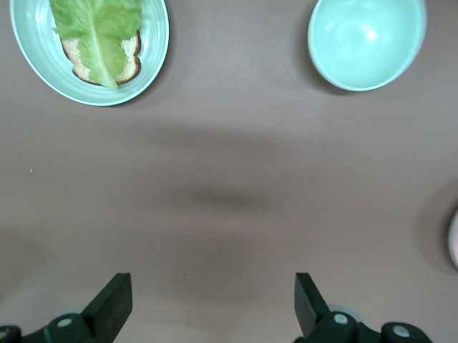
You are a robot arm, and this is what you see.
In the gripper's camera frame, the direction toward the green bowl seen at 365,42 is up.
In the wrist camera image, pointing straight at the blue plate seen at 32,18 requires the gripper to move up.
Only counting the approach direction, the blue plate seen at 32,18 is forward of the fingertip plane by 0.220 metres.
To reach the blue plate seen at 32,18, the hand has to go left.
